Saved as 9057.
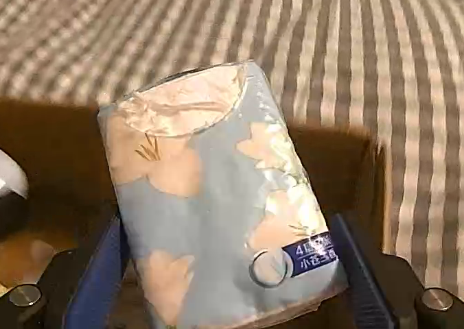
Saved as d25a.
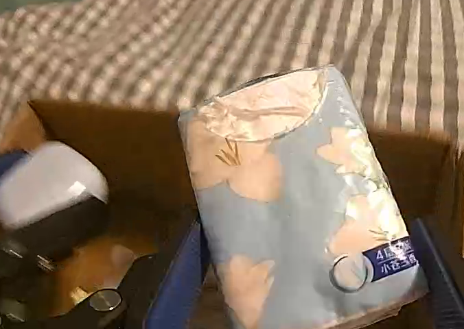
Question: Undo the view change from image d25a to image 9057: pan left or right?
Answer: left

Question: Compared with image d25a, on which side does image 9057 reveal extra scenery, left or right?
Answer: right

